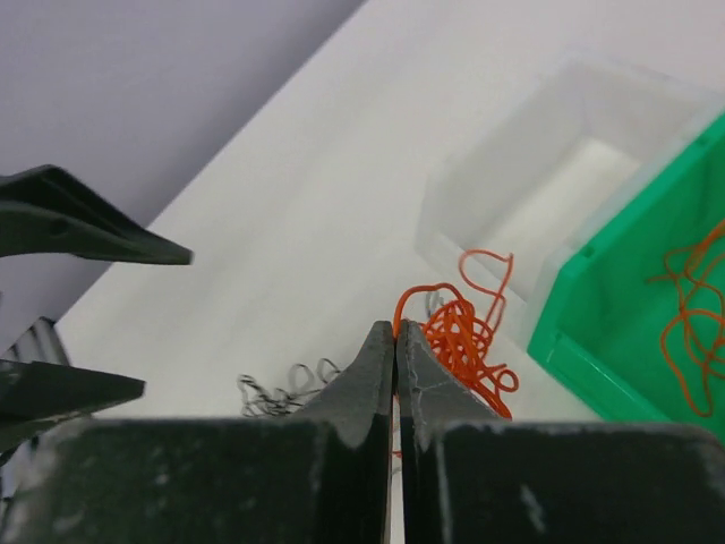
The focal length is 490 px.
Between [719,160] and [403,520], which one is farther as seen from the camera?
[719,160]

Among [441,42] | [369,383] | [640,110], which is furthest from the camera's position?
[441,42]

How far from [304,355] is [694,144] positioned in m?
0.31

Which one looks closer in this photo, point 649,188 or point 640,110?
point 649,188

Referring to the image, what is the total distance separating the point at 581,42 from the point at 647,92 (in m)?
0.18

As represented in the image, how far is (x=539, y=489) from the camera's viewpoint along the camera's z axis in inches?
1.18

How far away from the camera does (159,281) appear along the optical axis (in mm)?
558

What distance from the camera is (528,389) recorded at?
1.021 ft

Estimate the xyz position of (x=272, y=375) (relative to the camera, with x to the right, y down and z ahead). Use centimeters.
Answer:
(-7.5, 8.7, 41.8)

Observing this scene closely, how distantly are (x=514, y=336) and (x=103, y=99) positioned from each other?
524mm

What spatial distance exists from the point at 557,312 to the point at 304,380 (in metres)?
0.21

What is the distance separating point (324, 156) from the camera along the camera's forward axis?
0.53 meters

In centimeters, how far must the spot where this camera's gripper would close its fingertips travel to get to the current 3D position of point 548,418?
19.6

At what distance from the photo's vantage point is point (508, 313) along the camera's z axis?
32.2 cm

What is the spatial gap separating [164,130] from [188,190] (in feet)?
0.27

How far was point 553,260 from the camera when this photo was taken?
0.26m

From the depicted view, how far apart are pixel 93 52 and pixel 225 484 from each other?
637 millimetres

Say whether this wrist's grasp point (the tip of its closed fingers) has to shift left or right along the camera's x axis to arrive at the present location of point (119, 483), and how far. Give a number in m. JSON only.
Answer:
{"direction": "left", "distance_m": 0.026}

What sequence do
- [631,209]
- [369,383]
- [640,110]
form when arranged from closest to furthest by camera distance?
[369,383] → [631,209] → [640,110]

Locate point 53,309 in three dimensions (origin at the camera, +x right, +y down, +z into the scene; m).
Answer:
(-0.389, 0.048, 0.647)

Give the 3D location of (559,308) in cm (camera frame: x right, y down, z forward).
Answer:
(10.9, 2.0, 26.4)

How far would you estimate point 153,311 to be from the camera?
53.7 cm

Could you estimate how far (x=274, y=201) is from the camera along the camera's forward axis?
0.53 m

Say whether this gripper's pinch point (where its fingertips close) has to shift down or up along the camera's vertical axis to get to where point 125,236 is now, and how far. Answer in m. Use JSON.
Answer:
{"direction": "up", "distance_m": 0.035}

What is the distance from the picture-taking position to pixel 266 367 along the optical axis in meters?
0.42

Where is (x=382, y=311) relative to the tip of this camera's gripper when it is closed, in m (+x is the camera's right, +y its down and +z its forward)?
(0.006, 0.014, 0.248)

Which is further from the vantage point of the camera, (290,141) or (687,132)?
(290,141)
